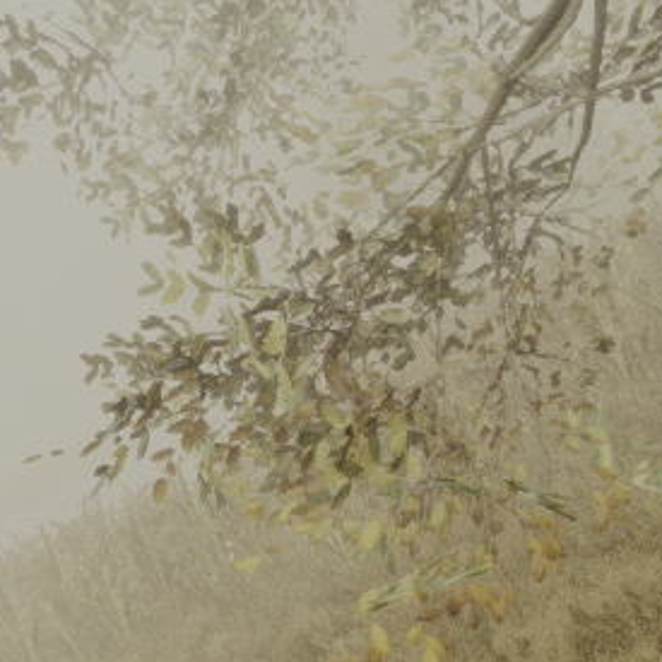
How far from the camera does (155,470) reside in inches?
1209

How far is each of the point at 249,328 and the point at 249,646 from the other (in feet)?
16.4

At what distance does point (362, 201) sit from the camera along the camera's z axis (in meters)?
5.51

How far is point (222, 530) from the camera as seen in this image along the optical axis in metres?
9.43

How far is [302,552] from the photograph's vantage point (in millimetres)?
10482

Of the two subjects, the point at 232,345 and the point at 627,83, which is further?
the point at 627,83

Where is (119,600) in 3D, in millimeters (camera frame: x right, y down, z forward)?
(-2625, 3258, 9186)

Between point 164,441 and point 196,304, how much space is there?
33845 mm

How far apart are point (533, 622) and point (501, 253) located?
276 centimetres

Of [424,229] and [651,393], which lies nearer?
[424,229]

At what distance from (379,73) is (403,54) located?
30.4m

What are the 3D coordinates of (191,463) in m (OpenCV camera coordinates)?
(-5.33, 4.84, 28.05)

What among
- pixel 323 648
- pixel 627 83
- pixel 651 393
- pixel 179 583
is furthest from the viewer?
pixel 179 583

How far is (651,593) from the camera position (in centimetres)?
552

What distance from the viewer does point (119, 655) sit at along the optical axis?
8763mm

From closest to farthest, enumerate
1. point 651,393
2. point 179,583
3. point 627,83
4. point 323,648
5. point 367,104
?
point 627,83 → point 367,104 → point 323,648 → point 651,393 → point 179,583

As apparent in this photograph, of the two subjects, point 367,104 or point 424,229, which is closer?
point 424,229

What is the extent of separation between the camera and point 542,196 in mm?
6302

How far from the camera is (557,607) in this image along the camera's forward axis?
568cm

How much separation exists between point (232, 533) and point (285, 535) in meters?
1.22

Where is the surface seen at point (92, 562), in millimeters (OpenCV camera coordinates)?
(-2947, 2797, 9142)

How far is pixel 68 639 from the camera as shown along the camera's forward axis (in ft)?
30.3

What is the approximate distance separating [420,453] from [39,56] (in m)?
5.86
